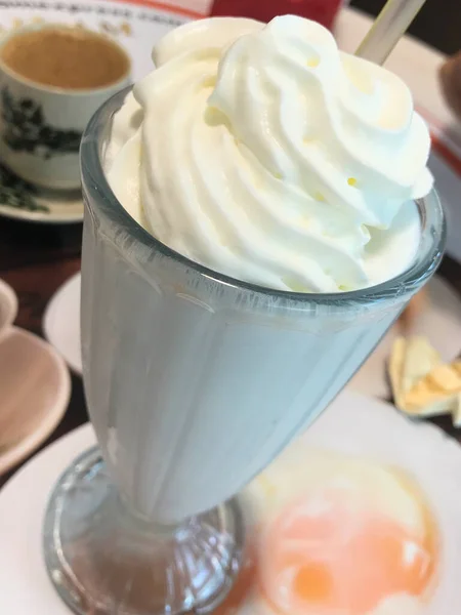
Is the whipped cream swirl more than 10 centimetres wide, edge to edge? No.
Looking at this picture, how long is the glass rim at (x=218, y=277)? ~8.8 centimetres.
How far is the whipped cream swirl from where the picture was taken? ~24.3 centimetres.
distance from camera to the fried egg at (x=347, y=541)? ~35.2 centimetres.
What is the depth value of the glass rim at (x=218, y=277)? ~23.6 centimetres.
